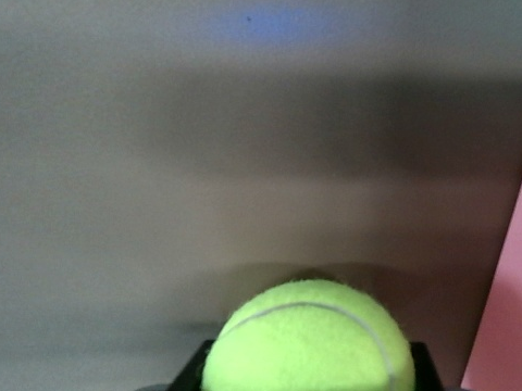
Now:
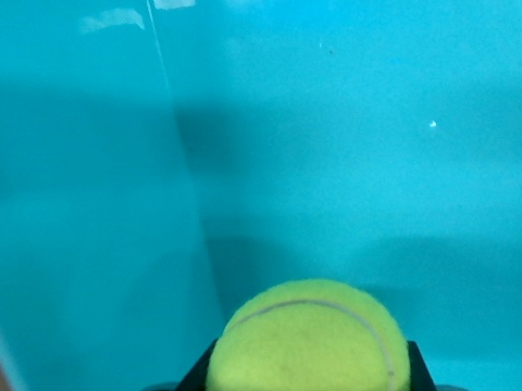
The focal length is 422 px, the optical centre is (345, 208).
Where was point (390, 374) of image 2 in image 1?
moved
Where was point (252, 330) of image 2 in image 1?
moved
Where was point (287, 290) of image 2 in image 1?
moved
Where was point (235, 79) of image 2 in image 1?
out of view
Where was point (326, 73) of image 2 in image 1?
out of view
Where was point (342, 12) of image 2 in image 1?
out of view
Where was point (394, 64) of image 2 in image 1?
out of view
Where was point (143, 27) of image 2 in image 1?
out of view
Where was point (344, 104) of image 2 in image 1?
out of view
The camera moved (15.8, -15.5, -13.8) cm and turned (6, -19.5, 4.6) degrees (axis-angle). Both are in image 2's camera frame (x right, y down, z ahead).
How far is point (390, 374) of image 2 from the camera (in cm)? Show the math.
In image 1: it moved, so can't triangulate
Estimated depth ≈ 11.4 cm
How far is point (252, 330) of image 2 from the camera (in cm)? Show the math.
In image 1: it moved, so can't triangulate
Estimated depth ≈ 11.8 cm
